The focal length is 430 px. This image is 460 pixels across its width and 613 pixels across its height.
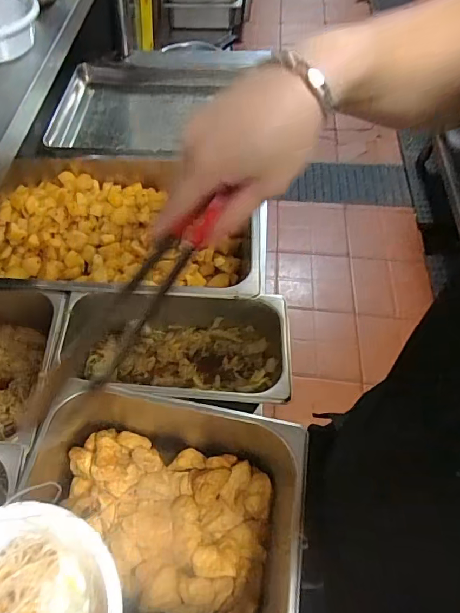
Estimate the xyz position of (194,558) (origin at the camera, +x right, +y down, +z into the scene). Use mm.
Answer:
(-49, 324, 533)

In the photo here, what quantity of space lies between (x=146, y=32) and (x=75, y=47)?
671 mm

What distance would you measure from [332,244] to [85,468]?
5.131 feet

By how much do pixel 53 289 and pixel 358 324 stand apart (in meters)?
1.304

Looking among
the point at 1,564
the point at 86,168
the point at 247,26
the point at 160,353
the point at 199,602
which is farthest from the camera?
the point at 247,26

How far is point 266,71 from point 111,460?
493mm

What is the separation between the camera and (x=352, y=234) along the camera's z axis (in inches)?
77.88

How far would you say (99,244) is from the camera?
75.0cm

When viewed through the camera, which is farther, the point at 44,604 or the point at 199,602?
the point at 199,602

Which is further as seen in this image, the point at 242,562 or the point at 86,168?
the point at 86,168

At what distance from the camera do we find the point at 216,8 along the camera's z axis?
181.8cm

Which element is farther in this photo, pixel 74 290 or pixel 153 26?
pixel 153 26

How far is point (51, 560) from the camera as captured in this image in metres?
0.346

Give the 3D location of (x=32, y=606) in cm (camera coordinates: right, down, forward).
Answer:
(-16.7, 25.5, 32.4)

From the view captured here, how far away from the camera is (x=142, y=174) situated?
83.5cm

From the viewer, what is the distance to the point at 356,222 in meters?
2.010

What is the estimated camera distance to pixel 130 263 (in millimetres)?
744

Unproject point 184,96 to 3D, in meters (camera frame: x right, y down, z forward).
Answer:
(-0.129, -0.523, 1.139)

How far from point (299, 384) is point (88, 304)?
1.042 metres

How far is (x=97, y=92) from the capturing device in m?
1.174

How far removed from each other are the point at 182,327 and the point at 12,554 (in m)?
0.413

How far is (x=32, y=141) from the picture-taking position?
1088mm

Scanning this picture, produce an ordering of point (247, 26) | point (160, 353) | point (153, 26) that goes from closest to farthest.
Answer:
point (160, 353)
point (153, 26)
point (247, 26)
